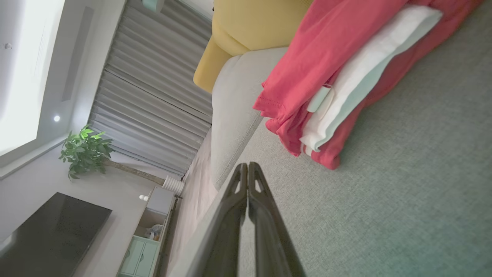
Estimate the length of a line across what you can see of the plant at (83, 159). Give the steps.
Actual size: about 71.0 cm
Opposite edges: (76, 178), (93, 135)
Size in the image = sqrt((93 - 76)^2 + (178 - 135)^2) = 46 px
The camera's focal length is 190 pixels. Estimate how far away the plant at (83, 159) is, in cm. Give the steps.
Depth = focal length * actual size / size in the image = 190 * 71.0 / 46 = 293.3 cm
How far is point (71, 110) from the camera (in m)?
3.273
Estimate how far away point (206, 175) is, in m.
2.325
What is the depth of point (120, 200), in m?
2.877
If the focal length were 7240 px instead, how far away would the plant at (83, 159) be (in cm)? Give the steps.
Depth = focal length * actual size / size in the image = 7240 * 71.0 / 46 = 11174.8 cm
